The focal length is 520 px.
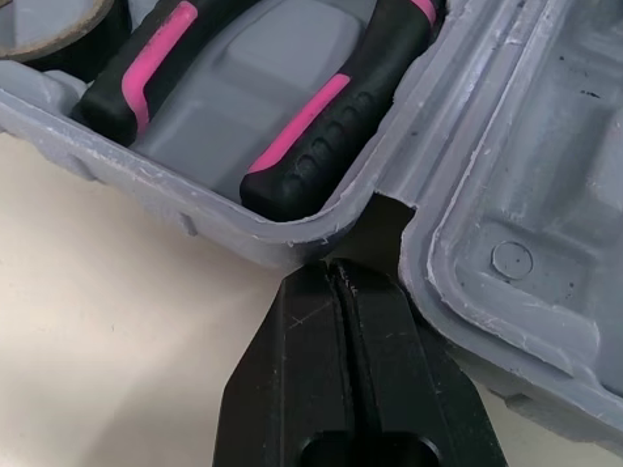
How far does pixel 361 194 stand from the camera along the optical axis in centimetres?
9.1

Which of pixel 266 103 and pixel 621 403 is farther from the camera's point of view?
pixel 266 103

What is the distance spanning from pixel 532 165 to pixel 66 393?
99 millimetres

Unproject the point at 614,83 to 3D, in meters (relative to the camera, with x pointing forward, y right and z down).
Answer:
(0.115, 0.066, -0.033)

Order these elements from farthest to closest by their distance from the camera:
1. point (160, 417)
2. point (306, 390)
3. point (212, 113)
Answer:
point (212, 113) > point (160, 417) > point (306, 390)

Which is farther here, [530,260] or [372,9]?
[372,9]

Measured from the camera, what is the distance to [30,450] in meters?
0.09

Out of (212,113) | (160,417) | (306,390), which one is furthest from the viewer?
(212,113)

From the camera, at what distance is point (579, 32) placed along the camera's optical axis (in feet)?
0.39

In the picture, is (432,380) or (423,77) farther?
(423,77)

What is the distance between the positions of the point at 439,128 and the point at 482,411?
0.05 m

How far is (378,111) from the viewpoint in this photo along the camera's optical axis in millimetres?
103

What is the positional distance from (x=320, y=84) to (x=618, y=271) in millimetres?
69

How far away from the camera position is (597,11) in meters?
0.12

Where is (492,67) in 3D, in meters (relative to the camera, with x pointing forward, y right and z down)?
(0.102, 0.035, -0.033)

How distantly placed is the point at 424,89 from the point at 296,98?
0.03 m

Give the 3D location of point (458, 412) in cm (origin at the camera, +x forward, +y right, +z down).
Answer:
(6.3, 1.8, 2.2)

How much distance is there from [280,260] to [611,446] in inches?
2.28

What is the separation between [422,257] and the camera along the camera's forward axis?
80 mm

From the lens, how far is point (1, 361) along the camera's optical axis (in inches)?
3.62

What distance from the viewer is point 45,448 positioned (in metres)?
0.09

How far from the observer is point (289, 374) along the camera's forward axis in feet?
0.21

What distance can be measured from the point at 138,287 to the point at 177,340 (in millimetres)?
14
